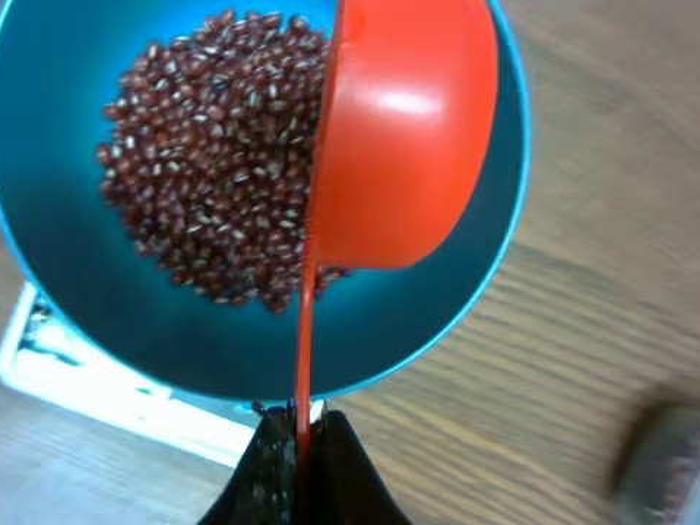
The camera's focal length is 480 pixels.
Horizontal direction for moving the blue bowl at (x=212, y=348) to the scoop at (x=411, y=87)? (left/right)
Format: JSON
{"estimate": "right"}
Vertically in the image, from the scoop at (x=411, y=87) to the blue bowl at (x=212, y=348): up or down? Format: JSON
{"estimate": "down"}
